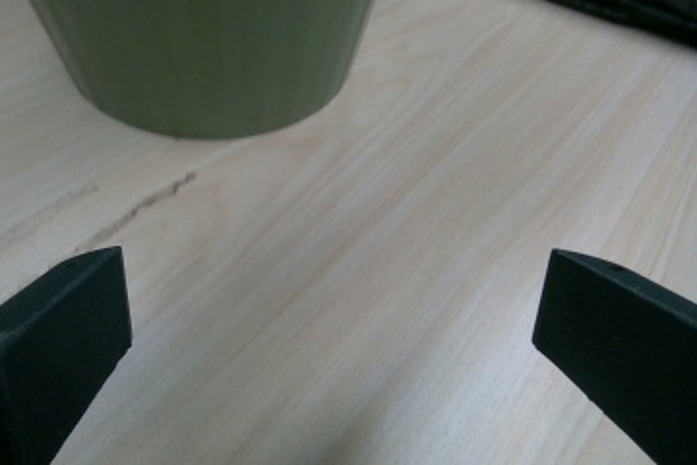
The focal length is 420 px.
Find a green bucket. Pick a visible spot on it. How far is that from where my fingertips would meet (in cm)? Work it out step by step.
Where the fingertips would meet: at (330, 260), depth ≈ 11.4 cm
Green bucket: at (198, 68), depth ≈ 16.7 cm
Ahead = object depth - fingertip depth = 16.7 - 11.4 = 5.3 cm
Right of the fingertips ≈ -4.8 cm
Down from the fingertips ≈ -7.3 cm
Straight-line distance = sqrt(ahead^2 + right^2 + down^2) = sqrt(5.3^2 + (-4.8)^2 + (-7.3)^2) = 10.2 cm
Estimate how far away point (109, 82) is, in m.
0.182
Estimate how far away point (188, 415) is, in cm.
14.0
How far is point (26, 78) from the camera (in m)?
0.216
